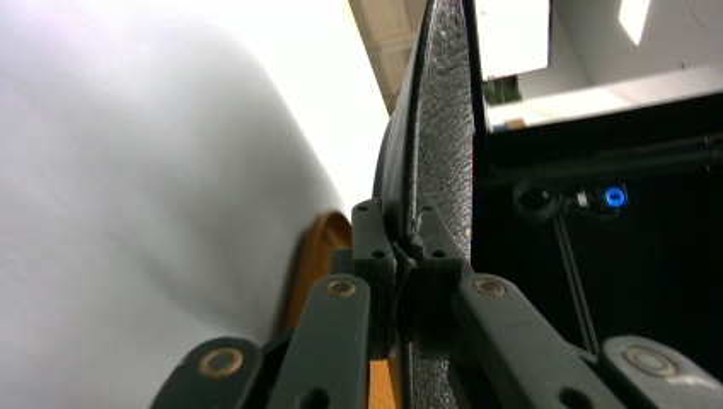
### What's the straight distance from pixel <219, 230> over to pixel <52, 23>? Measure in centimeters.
8.2 cm

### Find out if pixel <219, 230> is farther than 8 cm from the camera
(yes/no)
Yes

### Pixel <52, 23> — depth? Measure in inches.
3.8 in

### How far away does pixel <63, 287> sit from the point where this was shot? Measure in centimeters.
9.4 cm

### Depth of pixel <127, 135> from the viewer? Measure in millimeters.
115 mm

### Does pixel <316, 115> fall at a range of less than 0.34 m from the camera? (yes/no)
Yes

